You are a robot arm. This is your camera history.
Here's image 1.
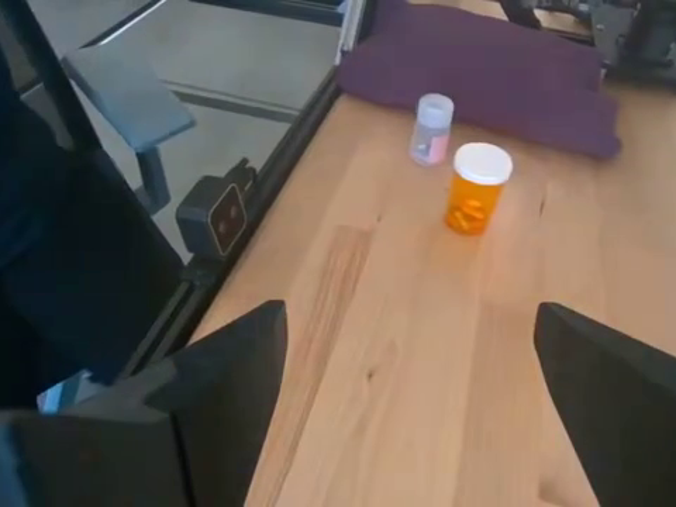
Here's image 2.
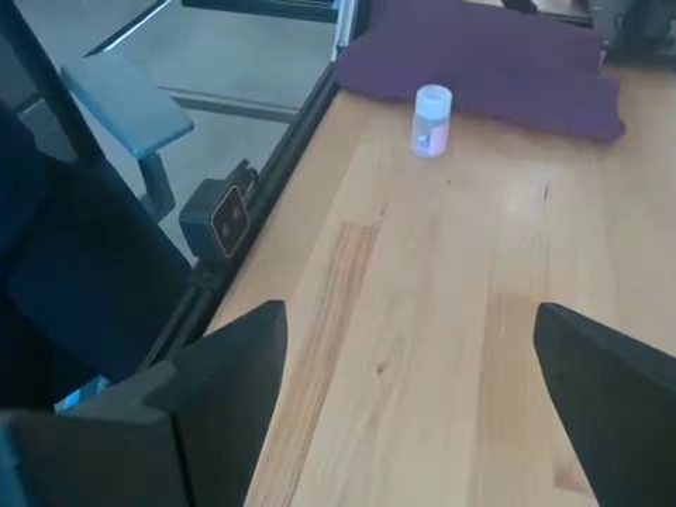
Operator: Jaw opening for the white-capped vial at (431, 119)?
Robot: Approx. 0.033 meters.
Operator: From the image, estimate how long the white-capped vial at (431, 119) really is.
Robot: Approx. 0.065 meters.
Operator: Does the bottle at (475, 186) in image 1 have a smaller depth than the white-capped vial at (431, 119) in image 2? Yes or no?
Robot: Yes.
